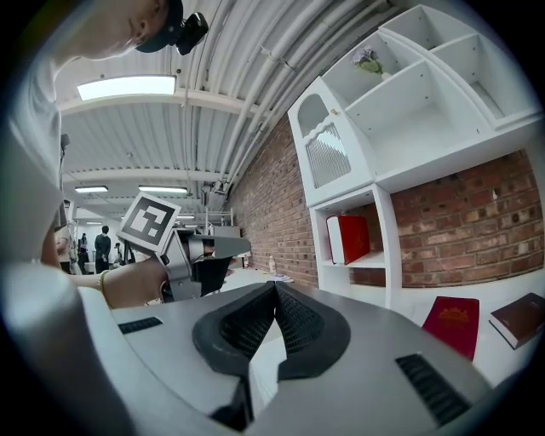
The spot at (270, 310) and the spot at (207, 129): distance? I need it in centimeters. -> 243.4cm.
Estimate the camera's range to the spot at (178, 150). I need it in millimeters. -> 1961mm.
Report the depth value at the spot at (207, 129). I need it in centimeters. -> 168.9cm.
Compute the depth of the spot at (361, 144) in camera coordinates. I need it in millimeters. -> 361mm.
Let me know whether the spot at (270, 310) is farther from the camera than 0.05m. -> Yes.
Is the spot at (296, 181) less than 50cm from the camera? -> No.
